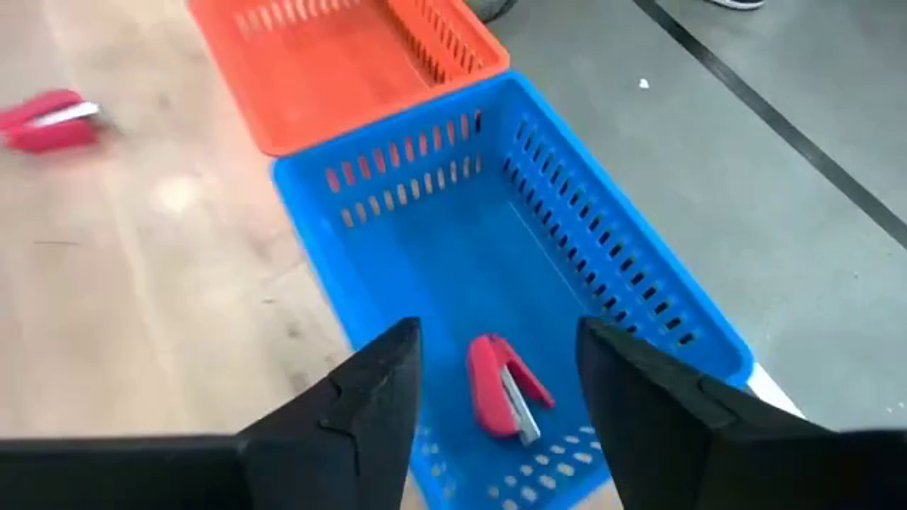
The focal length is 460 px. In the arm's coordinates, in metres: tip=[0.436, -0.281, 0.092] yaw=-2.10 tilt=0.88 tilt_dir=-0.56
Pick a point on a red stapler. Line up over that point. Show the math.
Red stapler: at (499, 386)
Spot straight below the gripper: (485, 403)
Gap right in the picture ≈ 0.006 m
Gap up in the picture ≈ 0.006 m
Picture right, in the arm's axes = (cos(yaw), sin(yaw)) = (cos(-2.10), sin(-2.10)) = (-0.505, -0.863)
Picture up, in the arm's axes = (-sin(yaw), cos(yaw)) = (0.863, -0.505)
Move = gap right × picture right + gap up × picture up = 0.006 × (-0.505, -0.863) + 0.006 × (0.863, -0.505) = (0.002, -0.008) m
New position = tip + move = (0.436, -0.281) + (0.002, -0.008) = (0.438, -0.289) m
Length of the move = √(0.002² + (-0.008)²) = 0.008 m
Lined up already (within 0.02 m)? 0.008 < 0.02, so yes
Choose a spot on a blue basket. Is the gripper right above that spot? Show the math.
Blue basket: at (622, 296)
Spot straight below the gripper: (485, 403)
Gap right in the picture ≈ 0.058 m
Gap up in the picture ≈ 0.042 m
Picture right, in the arm's axes = (cos(yaw), sin(yaw)) = (cos(-2.10), sin(-2.10)) = (-0.505, -0.863)
Picture up, in the arm's axes = (-sin(yaw), cos(yaw)) = (0.863, -0.505)
Move = gap right × picture right + gap up × picture up = 0.058 × (-0.505, -0.863) + 0.042 × (0.863, -0.505) = (0.007, -0.071) m
New position = tip + move = (0.436, -0.281) + (0.007, -0.071) = (0.443, -0.352) m
Length of the move = √(0.007² + (-0.071)²) = 0.071 m
Lined up (within 0.02 m)? 0.071 ≥ 0.02, so no
